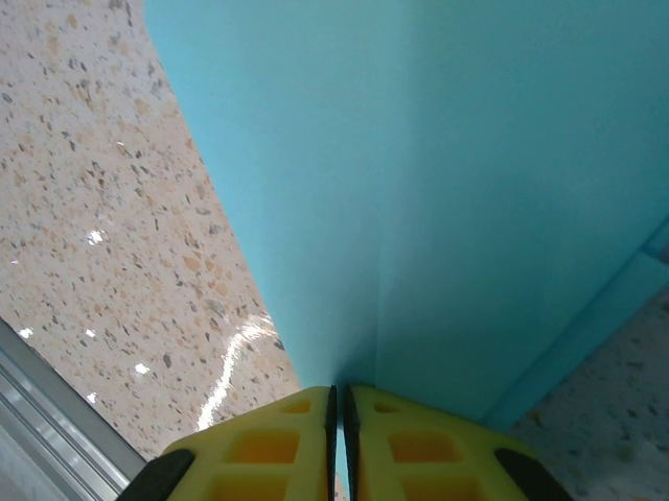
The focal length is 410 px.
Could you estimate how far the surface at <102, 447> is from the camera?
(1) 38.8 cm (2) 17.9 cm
(2) 17.9 cm
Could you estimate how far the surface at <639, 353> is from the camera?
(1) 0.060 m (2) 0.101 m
(1) 0.060 m
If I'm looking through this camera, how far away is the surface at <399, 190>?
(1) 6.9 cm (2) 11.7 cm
(1) 6.9 cm
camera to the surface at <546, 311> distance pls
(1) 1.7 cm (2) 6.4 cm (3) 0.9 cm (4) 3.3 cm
(2) 6.4 cm
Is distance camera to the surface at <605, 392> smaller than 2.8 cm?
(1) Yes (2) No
(2) No
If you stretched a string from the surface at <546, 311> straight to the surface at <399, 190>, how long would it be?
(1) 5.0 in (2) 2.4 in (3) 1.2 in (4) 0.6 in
(3) 1.2 in
